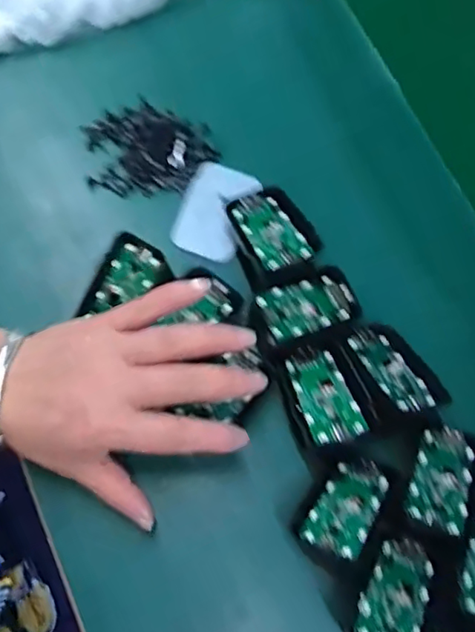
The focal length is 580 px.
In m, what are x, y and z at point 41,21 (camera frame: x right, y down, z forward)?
(-0.145, -0.214, 0.442)

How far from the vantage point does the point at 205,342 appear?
11.73 inches

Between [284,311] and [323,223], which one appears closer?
[284,311]

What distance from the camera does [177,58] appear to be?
0.458 meters

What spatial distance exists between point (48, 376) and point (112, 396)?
0.037 meters

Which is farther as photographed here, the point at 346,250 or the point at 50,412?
the point at 346,250

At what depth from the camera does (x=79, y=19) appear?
0.453m

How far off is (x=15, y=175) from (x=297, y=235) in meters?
0.206

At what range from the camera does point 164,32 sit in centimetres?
46.3

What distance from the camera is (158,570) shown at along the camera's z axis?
0.364 m

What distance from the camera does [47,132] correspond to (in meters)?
0.431

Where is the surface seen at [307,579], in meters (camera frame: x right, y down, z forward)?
(0.043, 0.163, 0.342)

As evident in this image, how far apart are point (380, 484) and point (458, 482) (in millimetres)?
44

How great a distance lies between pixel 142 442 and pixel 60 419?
43 mm

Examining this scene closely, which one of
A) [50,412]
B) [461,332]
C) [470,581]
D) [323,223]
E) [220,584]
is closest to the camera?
[50,412]

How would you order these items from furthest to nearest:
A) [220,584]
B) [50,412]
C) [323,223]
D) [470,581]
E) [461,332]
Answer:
[323,223]
[461,332]
[220,584]
[470,581]
[50,412]

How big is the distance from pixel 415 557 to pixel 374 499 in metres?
0.042

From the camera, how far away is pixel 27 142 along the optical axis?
0.427 metres

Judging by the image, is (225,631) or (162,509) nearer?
(225,631)

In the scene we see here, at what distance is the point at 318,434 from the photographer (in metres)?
0.332

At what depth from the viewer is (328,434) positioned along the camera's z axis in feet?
1.089

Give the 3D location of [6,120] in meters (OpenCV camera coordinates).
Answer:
(-0.171, -0.141, 0.432)
